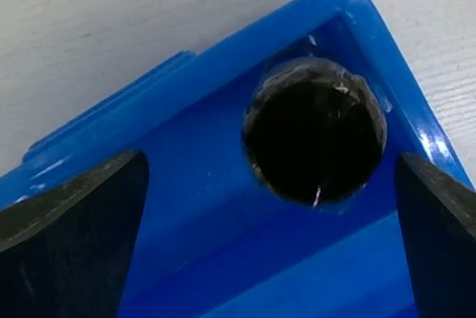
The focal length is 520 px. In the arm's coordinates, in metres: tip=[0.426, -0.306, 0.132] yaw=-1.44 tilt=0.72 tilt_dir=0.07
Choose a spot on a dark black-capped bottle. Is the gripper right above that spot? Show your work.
Dark black-capped bottle: pixel (314, 130)
Where the gripper would land: (268, 162)
Offset right in the image ≈ 0.012 m
Offset up in the image ≈ 0.010 m
Image right, in the arm's axes = (cos(yaw), sin(yaw)) = (cos(-1.44), sin(-1.44)) = (0.130, -0.991)
Image up, in the arm's axes = (-sin(yaw), cos(yaw)) = (0.991, 0.130)
Move = offset right · image right + offset up · image up = 0.012 · (0.130, -0.991) + 0.010 · (0.991, 0.130) = (0.011, -0.011) m
New position = tip + move = (0.426, -0.306) + (0.011, -0.011) = (0.437, -0.317) m
Distance to move = √(0.011² + (-0.011)²) = 0.016 m
Lined up (within 0.02 m)? 0.016 < 0.02, so yes
